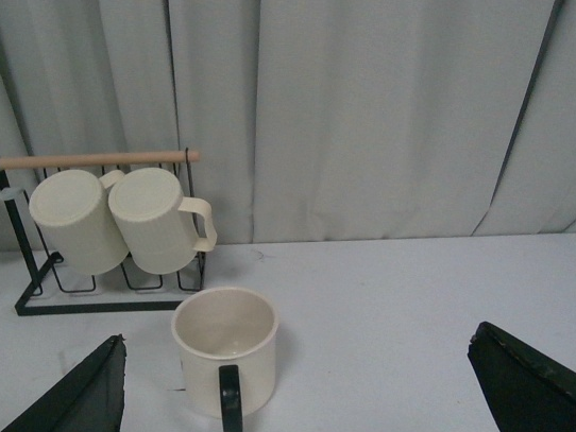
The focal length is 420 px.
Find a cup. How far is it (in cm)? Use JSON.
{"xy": [223, 325], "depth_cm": 43.3}
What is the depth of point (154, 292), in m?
0.540
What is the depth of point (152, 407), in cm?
39.9
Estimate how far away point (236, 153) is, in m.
0.550
